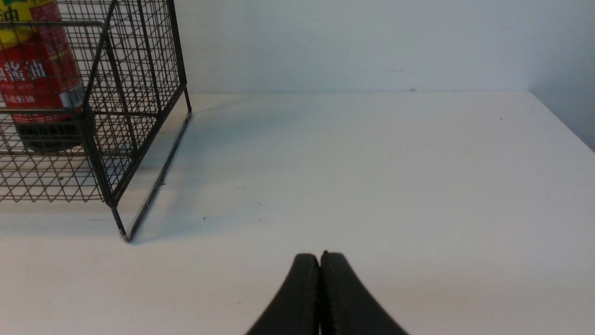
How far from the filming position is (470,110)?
1.702 ft

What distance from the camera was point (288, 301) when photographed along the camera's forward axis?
0.088 m

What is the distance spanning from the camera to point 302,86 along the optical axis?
1.857ft

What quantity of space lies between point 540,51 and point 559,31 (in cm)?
2.9

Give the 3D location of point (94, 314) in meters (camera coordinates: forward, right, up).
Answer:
(0.281, -0.141, -0.092)

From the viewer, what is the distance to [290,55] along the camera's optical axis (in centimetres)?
54.1

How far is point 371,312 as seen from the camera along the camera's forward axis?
83 mm

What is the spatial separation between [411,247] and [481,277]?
5.3cm

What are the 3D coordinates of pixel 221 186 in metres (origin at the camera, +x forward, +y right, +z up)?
(0.397, -0.079, -0.011)

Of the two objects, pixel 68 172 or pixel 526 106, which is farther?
pixel 526 106

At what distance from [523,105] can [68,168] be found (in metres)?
0.522

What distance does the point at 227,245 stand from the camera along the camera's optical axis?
33.3 cm

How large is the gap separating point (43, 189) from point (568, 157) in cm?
51.3

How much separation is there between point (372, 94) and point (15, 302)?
44.2 cm

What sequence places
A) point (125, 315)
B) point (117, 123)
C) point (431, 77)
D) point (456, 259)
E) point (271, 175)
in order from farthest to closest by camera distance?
point (431, 77), point (117, 123), point (271, 175), point (456, 259), point (125, 315)

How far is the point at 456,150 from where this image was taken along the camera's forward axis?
0.444m

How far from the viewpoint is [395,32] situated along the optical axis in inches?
20.52

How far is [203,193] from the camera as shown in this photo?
389 mm

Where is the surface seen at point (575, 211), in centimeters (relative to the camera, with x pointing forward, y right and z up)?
(36.2, 23.0, -3.1)

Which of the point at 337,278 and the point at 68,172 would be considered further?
the point at 68,172

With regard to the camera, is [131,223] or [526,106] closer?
[131,223]

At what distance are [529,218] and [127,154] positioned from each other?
13.59 inches

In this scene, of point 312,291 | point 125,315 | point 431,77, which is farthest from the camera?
point 431,77
